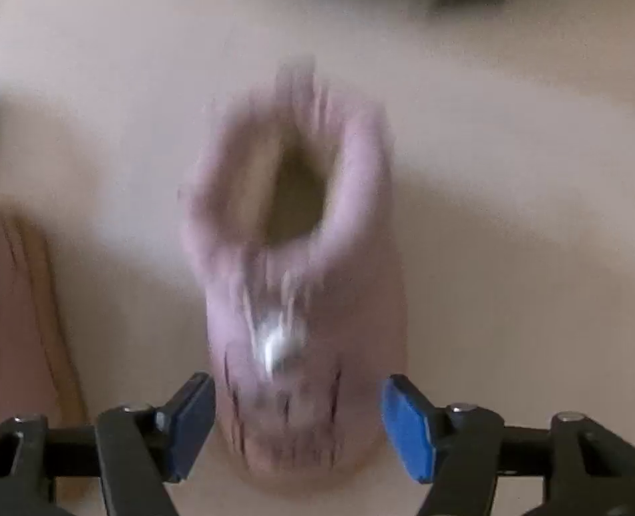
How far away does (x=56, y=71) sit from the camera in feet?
0.879

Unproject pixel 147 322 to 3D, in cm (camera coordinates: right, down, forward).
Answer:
(-8.1, 3.1, 22.4)

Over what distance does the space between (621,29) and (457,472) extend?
0.365 meters

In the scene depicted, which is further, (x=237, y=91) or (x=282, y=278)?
(x=237, y=91)

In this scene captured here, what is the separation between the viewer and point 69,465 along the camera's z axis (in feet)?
0.251

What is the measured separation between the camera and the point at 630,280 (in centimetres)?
23.4

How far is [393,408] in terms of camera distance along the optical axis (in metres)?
0.115

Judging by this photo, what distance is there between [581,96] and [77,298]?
1.035ft

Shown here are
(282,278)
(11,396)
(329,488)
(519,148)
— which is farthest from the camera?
(519,148)

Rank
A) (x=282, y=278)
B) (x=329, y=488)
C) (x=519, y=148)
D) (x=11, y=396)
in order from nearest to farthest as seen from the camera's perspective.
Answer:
(x=282, y=278), (x=11, y=396), (x=329, y=488), (x=519, y=148)

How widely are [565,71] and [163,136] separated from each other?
25.1cm

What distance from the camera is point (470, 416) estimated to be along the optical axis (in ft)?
0.301

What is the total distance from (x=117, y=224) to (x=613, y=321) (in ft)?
0.874

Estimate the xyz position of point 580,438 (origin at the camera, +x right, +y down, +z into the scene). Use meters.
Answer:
(0.048, 0.033, 0.076)

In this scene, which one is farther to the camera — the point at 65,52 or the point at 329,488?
the point at 65,52

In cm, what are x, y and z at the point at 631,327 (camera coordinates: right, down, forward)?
(17.1, 3.7, 22.6)

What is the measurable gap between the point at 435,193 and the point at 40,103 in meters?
0.241

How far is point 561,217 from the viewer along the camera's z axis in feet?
0.798

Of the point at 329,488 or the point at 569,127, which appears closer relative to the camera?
the point at 329,488

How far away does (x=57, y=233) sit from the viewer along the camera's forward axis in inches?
9.27

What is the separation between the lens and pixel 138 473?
67 mm

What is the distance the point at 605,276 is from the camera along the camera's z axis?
234 mm

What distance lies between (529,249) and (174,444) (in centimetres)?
20.6
